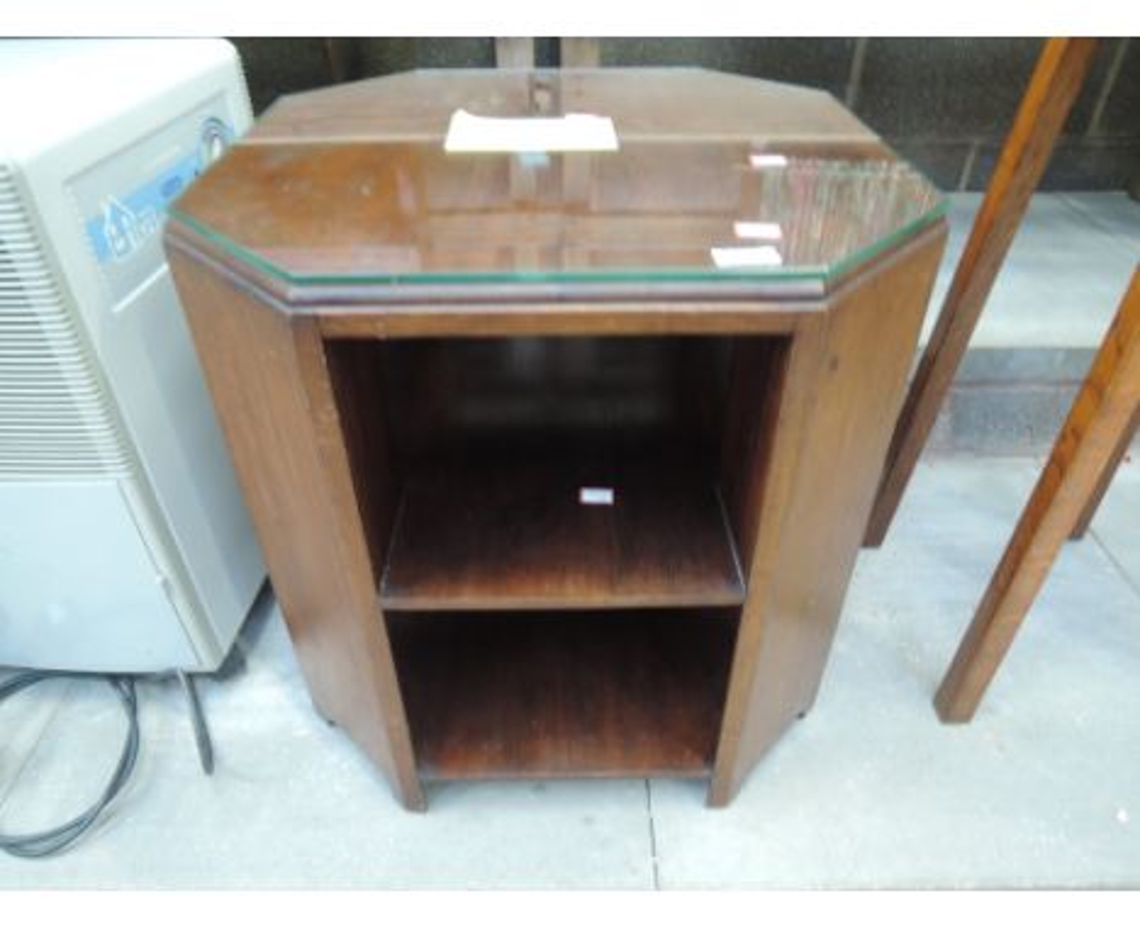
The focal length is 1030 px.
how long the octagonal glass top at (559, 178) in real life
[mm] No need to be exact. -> The overall length of the octagonal glass top at (559, 178) works out to 594 millimeters.
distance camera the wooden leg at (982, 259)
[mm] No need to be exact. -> Along the camera's viewing axis, the wooden leg at (982, 259) is 1109 millimeters out.
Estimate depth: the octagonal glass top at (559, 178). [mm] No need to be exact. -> The distance from the camera to the octagonal glass top at (559, 178) is 825 millimeters.
